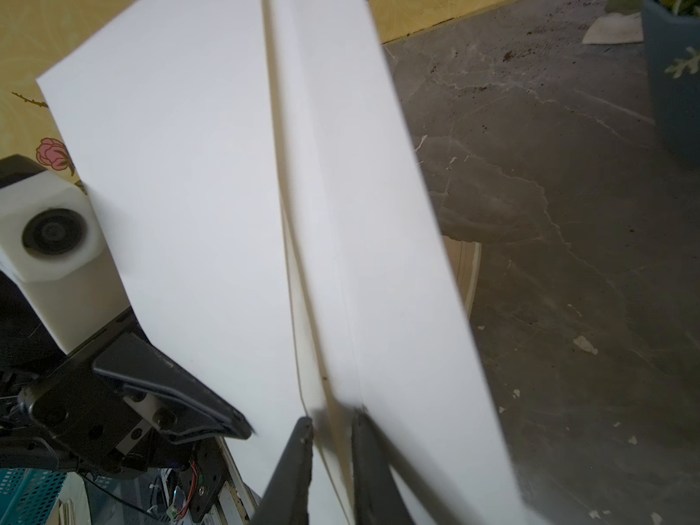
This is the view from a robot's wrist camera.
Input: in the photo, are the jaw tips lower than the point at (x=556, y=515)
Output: no
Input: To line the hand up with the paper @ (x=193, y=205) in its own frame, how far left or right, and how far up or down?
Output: 41 mm left, 63 mm up
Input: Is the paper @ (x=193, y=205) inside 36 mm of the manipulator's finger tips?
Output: no
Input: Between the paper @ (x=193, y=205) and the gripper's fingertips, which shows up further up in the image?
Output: the paper @ (x=193, y=205)
